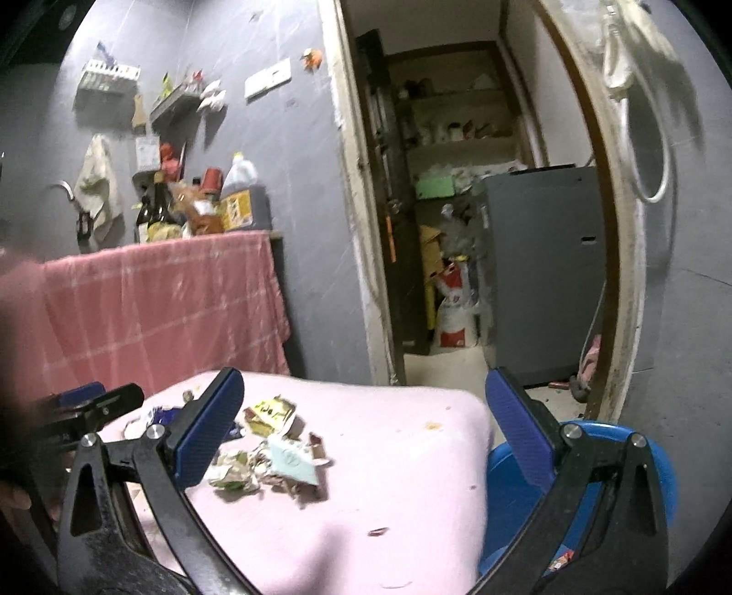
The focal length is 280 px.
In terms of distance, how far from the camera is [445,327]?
5.107ft

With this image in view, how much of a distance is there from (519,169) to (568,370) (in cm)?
130.5

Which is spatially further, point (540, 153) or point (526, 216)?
point (540, 153)

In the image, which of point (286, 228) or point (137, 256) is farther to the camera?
point (286, 228)

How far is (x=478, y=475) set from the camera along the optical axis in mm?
178

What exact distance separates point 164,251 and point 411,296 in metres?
1.27

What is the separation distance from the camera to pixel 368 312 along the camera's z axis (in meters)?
0.73

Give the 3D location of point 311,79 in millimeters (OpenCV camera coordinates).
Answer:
(-140, -601, 624)

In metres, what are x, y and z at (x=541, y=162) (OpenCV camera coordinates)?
(1.144, -0.812, 1.368)

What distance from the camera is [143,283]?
0.36m

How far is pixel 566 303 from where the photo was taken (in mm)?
848

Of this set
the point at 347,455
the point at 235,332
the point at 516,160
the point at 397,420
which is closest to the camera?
the point at 347,455

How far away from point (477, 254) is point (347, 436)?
1311 mm

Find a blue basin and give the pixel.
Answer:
(665, 482)

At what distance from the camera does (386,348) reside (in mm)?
747

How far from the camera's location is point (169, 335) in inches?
16.15

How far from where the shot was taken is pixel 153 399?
1.104 ft

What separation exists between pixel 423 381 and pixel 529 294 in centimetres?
63.8
